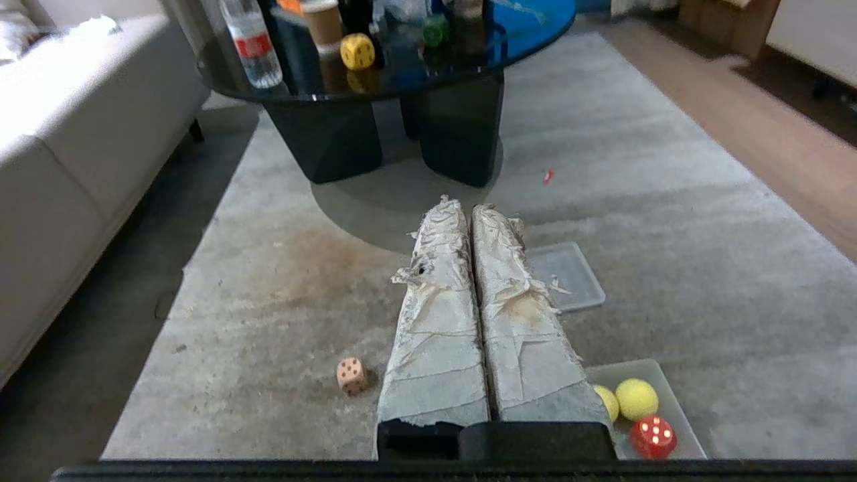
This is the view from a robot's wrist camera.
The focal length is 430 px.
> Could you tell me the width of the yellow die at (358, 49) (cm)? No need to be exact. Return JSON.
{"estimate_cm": 7}
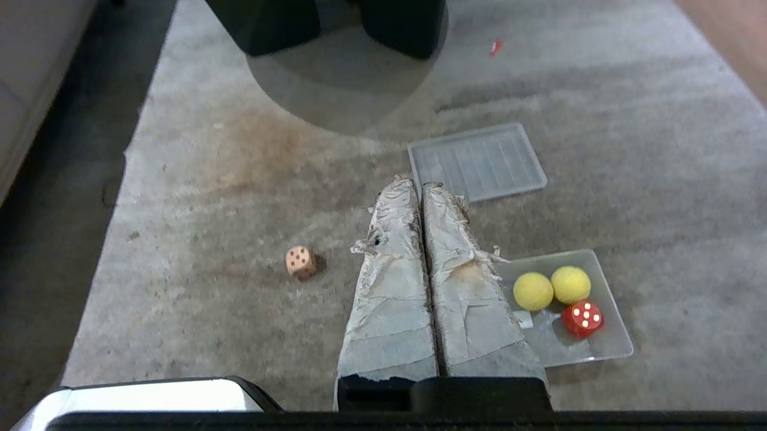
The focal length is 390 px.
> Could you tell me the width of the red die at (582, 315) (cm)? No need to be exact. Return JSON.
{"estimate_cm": 6}
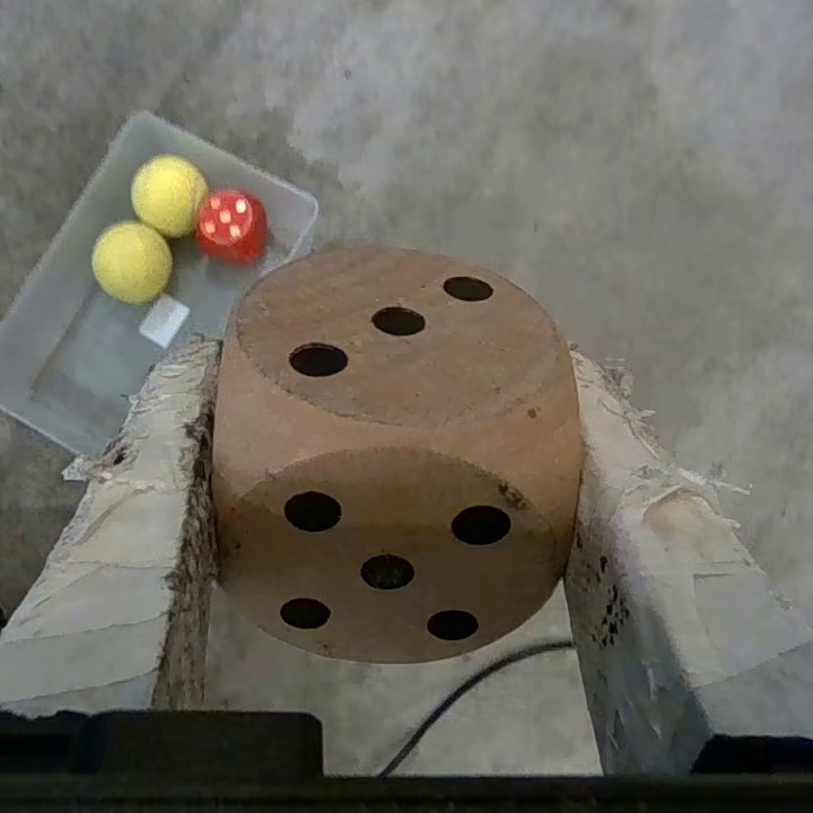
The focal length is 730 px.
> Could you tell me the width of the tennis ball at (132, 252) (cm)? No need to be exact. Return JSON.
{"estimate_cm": 7}
